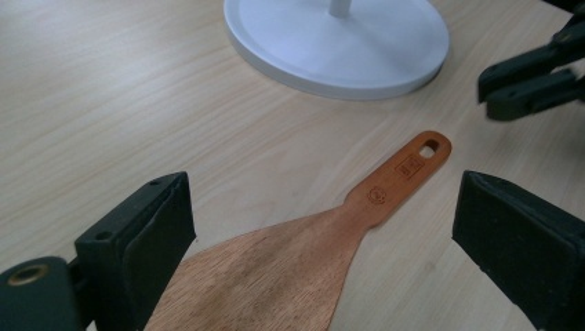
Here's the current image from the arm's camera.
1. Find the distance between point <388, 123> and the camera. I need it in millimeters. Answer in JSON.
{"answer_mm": 217}
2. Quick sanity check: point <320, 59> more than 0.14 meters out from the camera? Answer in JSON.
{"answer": true}
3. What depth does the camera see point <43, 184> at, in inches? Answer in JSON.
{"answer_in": 6.5}
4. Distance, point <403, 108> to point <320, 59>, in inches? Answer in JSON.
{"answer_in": 2.9}
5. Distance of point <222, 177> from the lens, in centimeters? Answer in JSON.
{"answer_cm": 17.9}
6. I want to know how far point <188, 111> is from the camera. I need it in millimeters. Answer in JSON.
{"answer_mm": 204}
